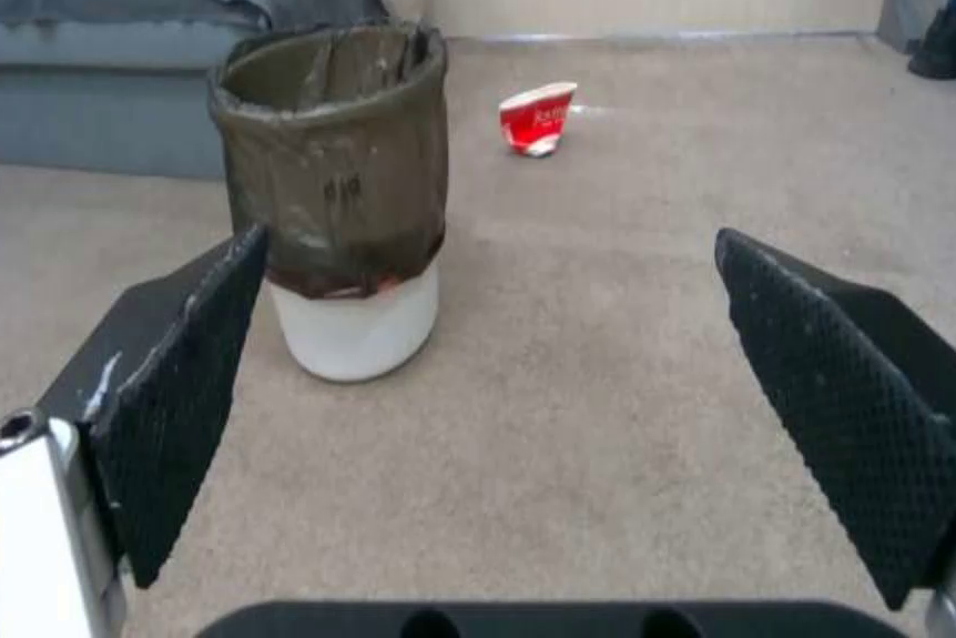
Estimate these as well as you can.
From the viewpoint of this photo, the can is 19.8 inches away.
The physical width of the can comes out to 8.6 inches.
